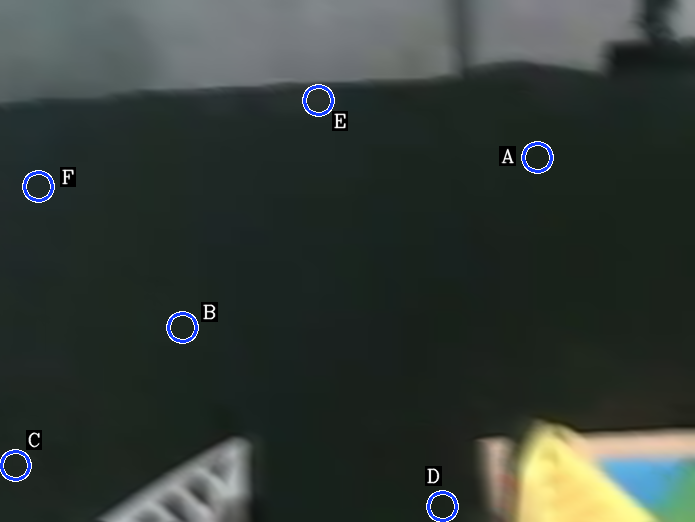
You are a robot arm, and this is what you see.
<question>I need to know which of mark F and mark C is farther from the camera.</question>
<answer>Mark F</answer>
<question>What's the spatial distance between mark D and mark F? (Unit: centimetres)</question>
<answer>Roughly 23 centimetres</answer>
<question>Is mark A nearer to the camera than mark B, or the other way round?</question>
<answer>Mark B</answer>
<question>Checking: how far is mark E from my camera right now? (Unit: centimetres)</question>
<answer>Roughly 46 centimetres</answer>
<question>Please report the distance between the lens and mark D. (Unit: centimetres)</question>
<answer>Roughly 28 centimetres</answer>
